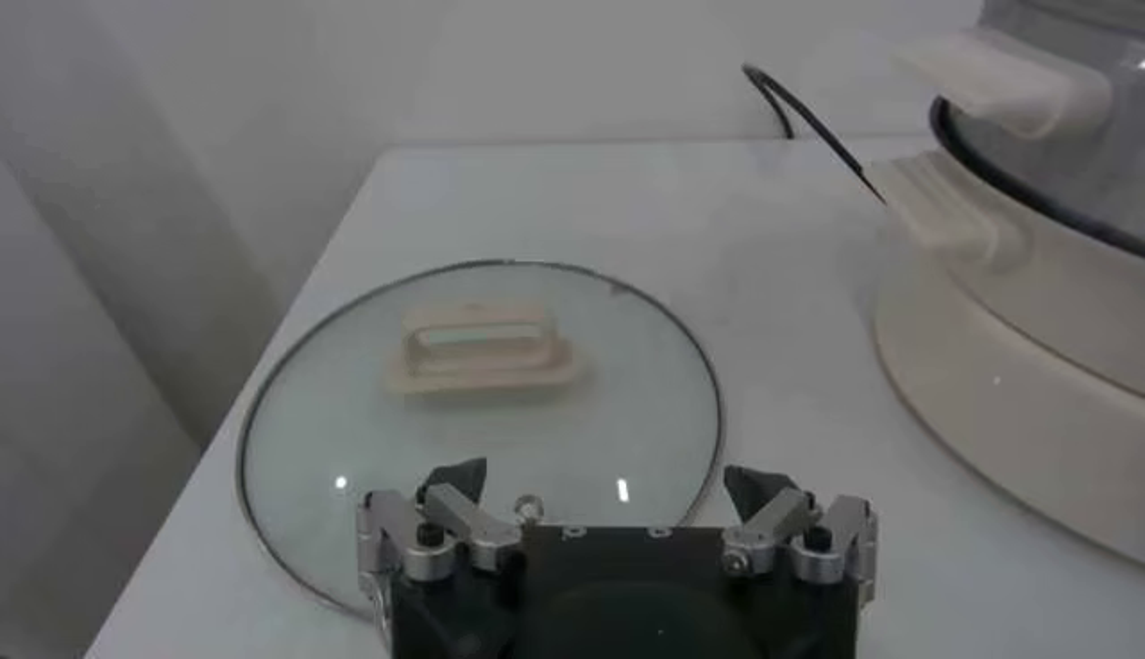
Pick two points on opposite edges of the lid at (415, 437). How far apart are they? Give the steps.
Actual span ≈ 27.7 cm
Endpoints: (241, 488), (701, 354)
Span in the image = √((701 - 241)² + (488 - 354)²) = 479 px
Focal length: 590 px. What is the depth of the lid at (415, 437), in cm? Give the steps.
Depth = focal length × actual span / span in the image = 590 × 27.7 / 479 = 34.1 cm
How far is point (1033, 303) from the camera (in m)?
0.257
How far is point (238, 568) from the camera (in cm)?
27.8
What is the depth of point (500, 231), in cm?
50.3
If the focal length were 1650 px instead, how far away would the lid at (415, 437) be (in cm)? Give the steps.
Depth = focal length × actual span / span in the image = 1650 × 27.7 / 479 = 95.4 cm
